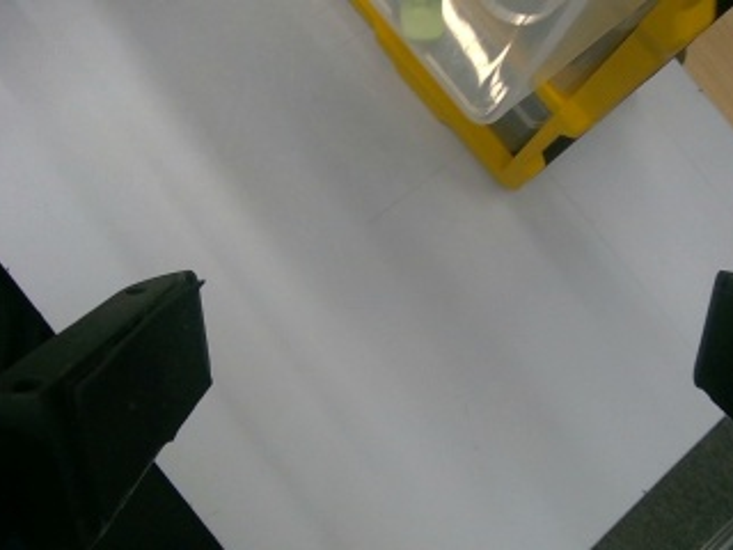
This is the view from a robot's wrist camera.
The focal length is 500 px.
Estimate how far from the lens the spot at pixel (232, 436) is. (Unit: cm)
34.4 centimetres
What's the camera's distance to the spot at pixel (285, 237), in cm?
36.0 centimetres
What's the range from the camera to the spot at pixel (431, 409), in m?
0.348 metres
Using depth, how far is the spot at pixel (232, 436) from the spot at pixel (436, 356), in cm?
15.0 centimetres
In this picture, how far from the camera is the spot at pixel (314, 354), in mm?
352 millimetres
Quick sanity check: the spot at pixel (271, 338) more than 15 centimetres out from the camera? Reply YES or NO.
YES
